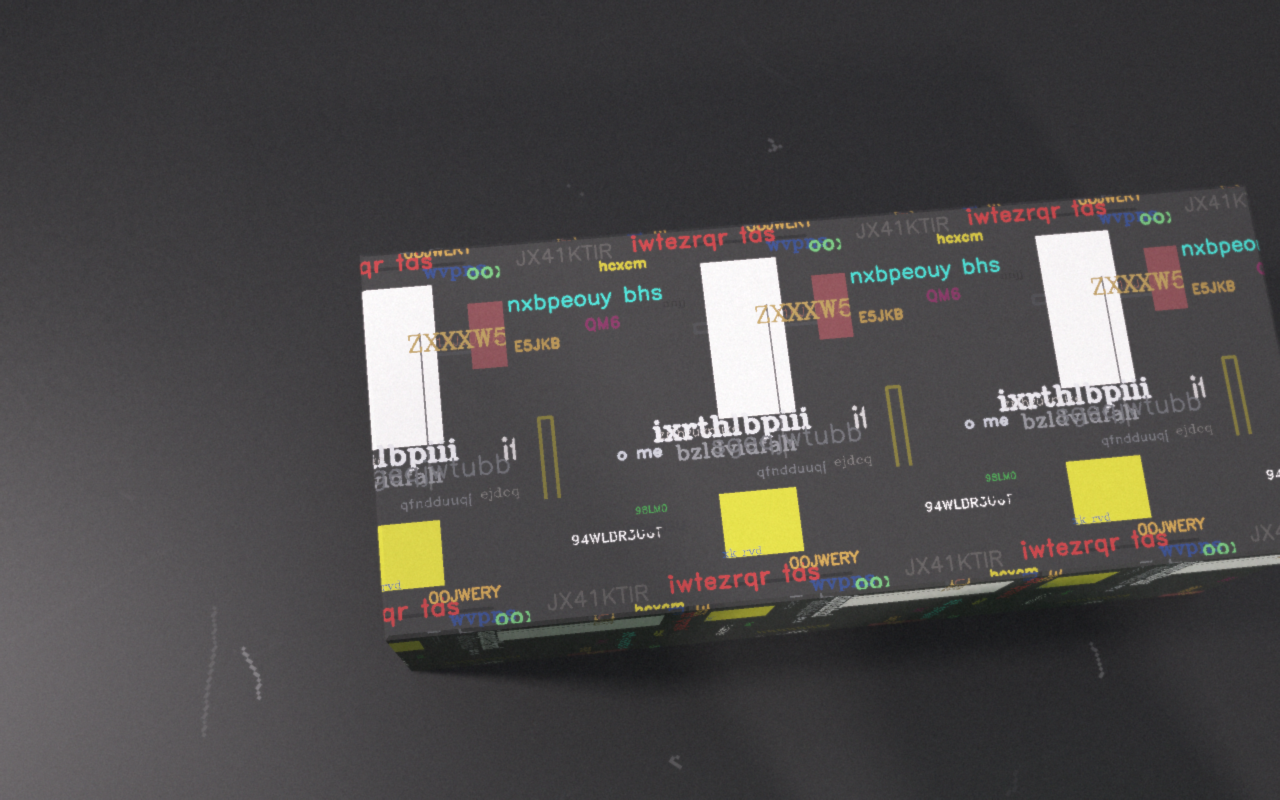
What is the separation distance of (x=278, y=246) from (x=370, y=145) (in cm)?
3.4

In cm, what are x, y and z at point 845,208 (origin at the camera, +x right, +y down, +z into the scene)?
(5.1, -4.7, 40.6)

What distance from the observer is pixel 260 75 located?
1.333ft

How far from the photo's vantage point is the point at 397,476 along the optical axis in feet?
1.04

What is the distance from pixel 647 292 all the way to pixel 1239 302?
0.398 ft

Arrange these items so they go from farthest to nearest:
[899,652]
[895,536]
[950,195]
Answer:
[950,195] → [899,652] → [895,536]

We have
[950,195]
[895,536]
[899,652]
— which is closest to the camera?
[895,536]

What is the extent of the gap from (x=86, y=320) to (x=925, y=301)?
0.20m

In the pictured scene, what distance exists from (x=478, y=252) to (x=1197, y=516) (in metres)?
0.15

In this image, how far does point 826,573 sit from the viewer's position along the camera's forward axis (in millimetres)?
317

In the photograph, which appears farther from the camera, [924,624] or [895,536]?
[924,624]

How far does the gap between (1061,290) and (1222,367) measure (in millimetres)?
36

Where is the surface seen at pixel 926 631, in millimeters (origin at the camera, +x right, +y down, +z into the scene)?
(66, 54, 381)

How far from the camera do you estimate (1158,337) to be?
33.3 centimetres

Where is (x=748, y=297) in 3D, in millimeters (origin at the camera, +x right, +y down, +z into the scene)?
(22, -21, 330)

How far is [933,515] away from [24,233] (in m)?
0.23

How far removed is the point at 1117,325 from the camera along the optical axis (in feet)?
1.09

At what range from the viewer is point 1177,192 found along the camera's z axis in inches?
13.43

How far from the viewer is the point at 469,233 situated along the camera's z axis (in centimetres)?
39.9

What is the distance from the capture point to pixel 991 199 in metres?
0.41

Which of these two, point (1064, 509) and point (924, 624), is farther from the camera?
point (924, 624)

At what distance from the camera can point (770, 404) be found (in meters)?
0.33

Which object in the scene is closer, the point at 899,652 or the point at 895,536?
the point at 895,536
